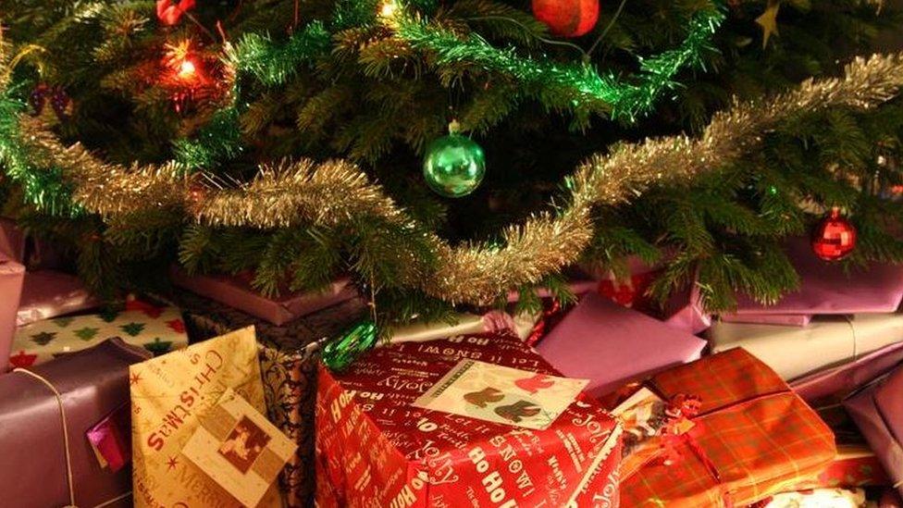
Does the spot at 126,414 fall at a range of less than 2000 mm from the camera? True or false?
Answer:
true
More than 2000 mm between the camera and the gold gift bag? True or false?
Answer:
false
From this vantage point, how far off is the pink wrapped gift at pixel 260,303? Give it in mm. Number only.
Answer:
1206
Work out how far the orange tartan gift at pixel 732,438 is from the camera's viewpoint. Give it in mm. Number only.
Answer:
1205
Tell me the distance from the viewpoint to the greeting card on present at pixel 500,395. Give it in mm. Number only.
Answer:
1063
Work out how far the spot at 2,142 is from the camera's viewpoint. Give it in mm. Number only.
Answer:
1165
